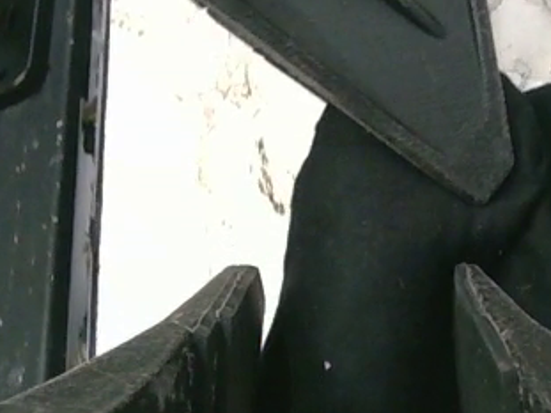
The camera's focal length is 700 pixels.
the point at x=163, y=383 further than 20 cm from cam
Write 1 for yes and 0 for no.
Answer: 0
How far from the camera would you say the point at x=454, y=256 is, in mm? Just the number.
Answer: 140
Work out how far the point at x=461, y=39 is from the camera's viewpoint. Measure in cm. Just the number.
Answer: 13.6
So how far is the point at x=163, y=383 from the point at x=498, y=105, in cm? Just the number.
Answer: 8.9
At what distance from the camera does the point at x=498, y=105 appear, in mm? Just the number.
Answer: 139
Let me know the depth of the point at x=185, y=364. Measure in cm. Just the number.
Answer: 9.7
